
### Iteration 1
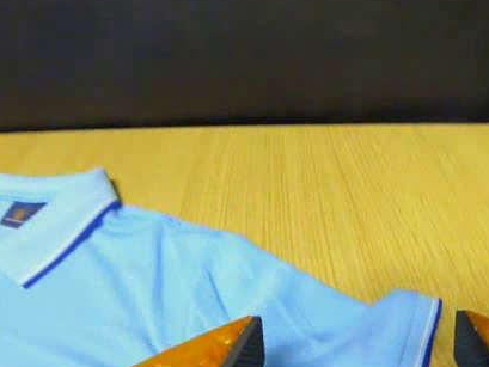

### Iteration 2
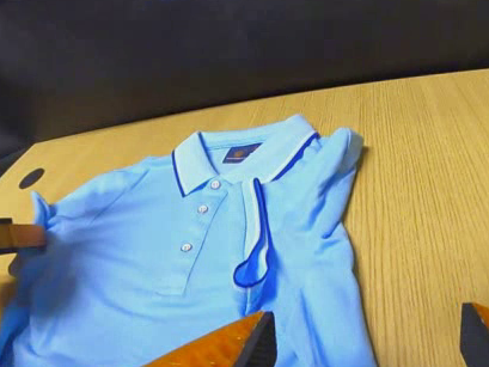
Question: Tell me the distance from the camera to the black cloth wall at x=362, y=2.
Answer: It's 396mm away.

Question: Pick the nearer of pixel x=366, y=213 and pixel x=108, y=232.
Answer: Pixel x=366, y=213 is nearer the lens.

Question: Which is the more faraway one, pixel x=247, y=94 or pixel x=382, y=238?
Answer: It would be pixel x=247, y=94.

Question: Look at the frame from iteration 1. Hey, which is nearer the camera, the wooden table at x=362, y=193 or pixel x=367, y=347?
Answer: Closer: pixel x=367, y=347

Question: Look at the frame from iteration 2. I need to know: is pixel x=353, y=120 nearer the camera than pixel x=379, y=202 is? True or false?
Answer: false

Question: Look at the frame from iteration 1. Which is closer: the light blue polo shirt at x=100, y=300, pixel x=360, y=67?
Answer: I'd say the light blue polo shirt at x=100, y=300.

